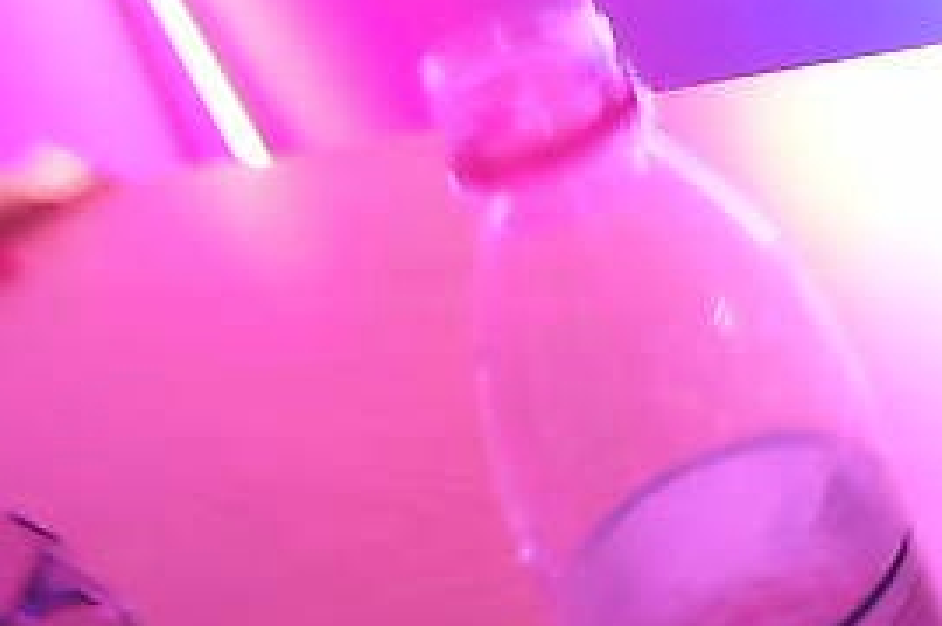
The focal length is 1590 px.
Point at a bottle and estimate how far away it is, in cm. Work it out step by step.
Position in the image: (712, 533)
Edge pixels: (543, 586), (880, 467)
Apparent size = sqrt((880 - 543)^2 + (586 - 467)^2) = 357 px
Physical size ≈ 5.8 cm
Distance = focal length * physical size / apparent size = 1590 * 5.8 / 357 = 25.8 cm
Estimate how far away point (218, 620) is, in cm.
56.5
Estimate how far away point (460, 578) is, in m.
0.53
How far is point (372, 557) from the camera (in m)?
0.57
